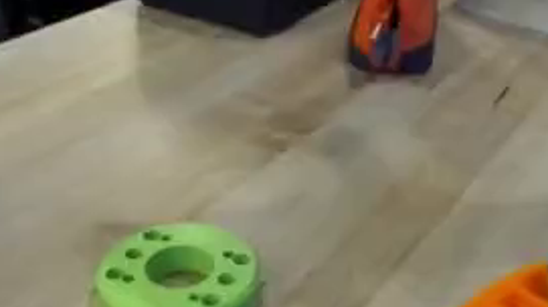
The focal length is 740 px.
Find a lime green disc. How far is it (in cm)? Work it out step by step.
Position in the image: (176, 279)
Edges: (96, 284), (259, 284)
Span in pixels = 259 - 96 = 163 px
Physical span: about 8.7 cm
Depth = focal length * physical span / span in pixels = 740 * 8.7 / 163 = 39.5 cm
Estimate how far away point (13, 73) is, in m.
0.63
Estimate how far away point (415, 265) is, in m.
0.47
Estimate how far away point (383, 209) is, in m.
0.52
